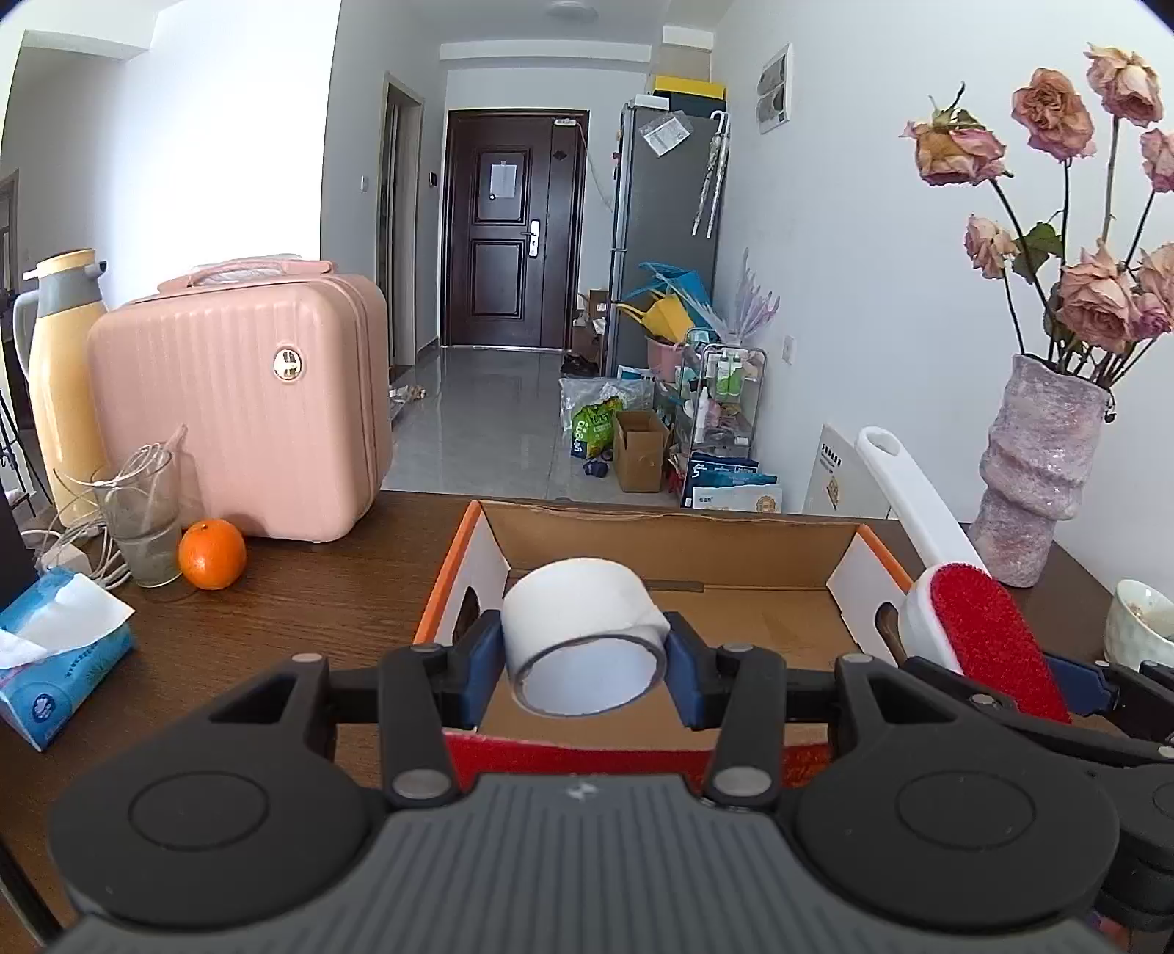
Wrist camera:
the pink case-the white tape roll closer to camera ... white tape roll
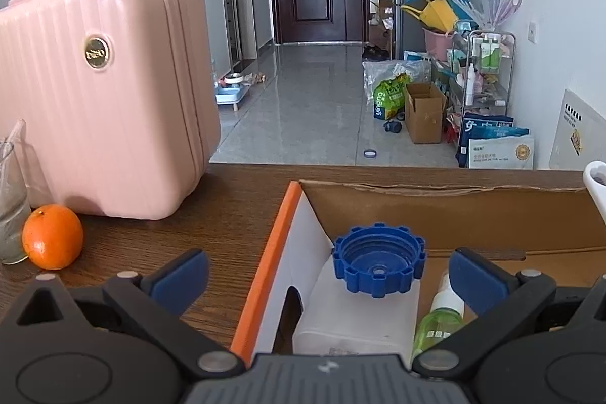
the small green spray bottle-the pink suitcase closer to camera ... small green spray bottle
